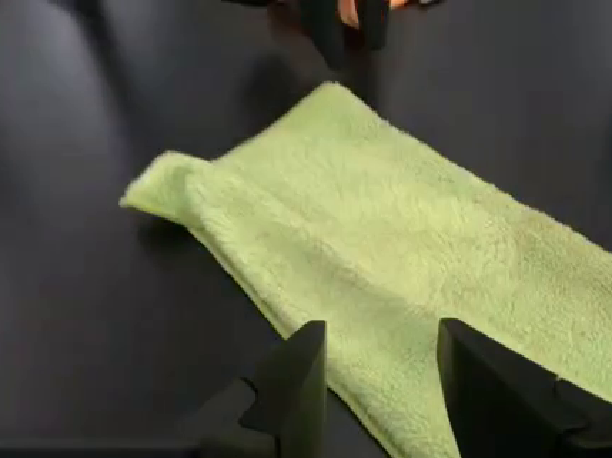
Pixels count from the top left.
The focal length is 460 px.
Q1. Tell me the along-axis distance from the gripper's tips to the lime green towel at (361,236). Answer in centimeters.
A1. ~12.1 cm

